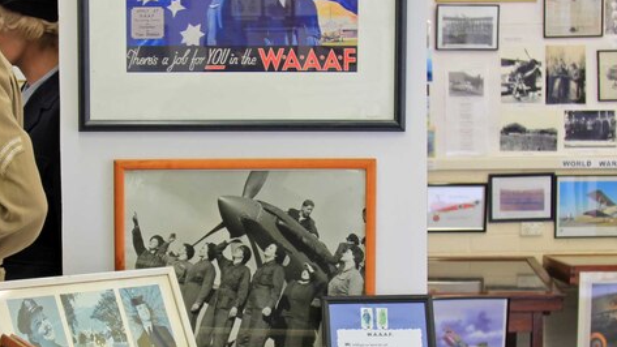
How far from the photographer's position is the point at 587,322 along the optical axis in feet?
14.9

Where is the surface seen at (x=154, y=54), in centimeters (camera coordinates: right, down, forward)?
(-33, -26, 185)

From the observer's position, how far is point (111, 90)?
1834 millimetres

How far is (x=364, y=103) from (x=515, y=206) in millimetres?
3238

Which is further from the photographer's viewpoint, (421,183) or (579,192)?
(579,192)

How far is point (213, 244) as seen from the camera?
6.17 feet

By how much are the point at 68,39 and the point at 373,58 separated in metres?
0.66

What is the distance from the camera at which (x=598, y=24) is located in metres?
5.00

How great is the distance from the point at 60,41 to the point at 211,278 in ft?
2.01

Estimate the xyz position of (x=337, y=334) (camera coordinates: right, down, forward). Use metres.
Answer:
(0.06, 0.34, 1.82)

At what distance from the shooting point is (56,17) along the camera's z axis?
2.15 metres

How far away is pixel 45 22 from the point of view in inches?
82.8

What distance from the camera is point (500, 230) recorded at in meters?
4.97

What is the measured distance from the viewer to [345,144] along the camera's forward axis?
1.91m

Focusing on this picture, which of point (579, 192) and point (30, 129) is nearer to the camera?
point (30, 129)

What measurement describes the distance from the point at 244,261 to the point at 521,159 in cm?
334

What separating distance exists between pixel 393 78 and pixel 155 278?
0.67 metres

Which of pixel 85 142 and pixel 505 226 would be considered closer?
pixel 85 142

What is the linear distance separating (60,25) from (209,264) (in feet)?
2.01

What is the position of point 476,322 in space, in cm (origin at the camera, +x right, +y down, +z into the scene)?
(83, 74, 439)

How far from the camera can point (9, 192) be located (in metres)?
1.42
